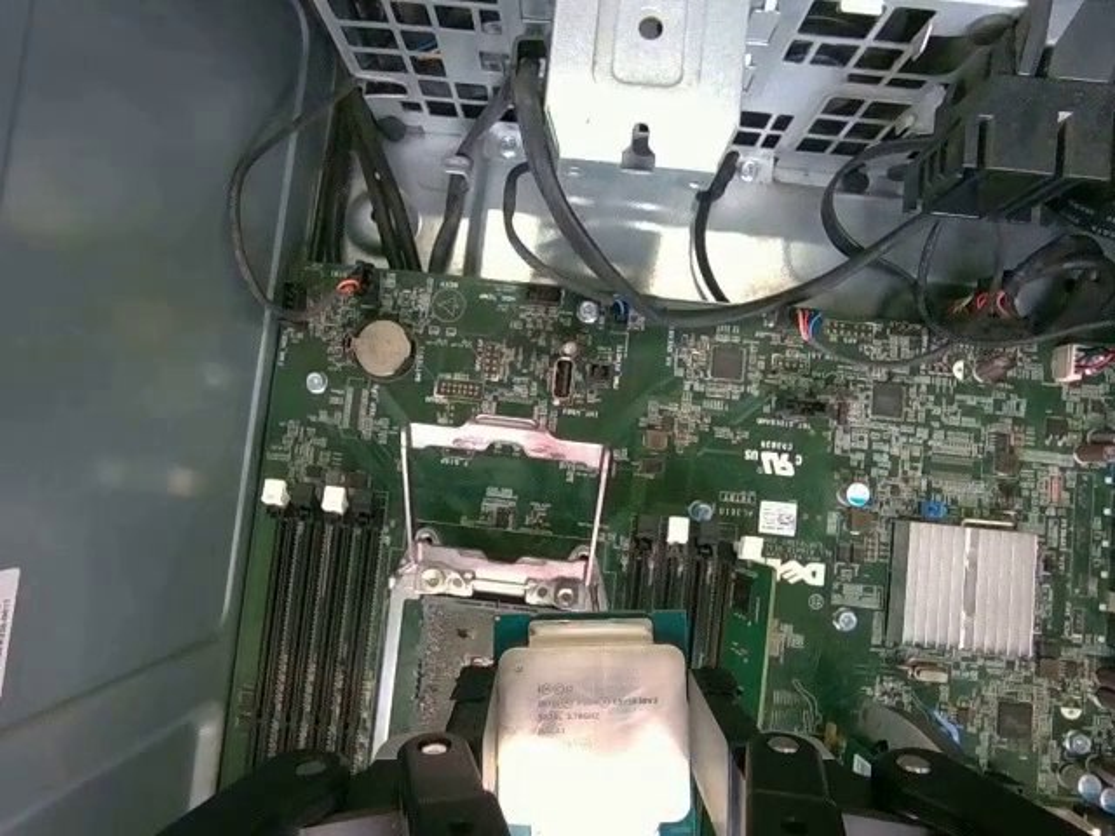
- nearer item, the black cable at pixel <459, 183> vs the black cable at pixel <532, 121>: the black cable at pixel <532, 121>
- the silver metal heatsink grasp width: 47 mm
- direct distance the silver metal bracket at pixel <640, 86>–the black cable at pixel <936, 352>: 145 mm
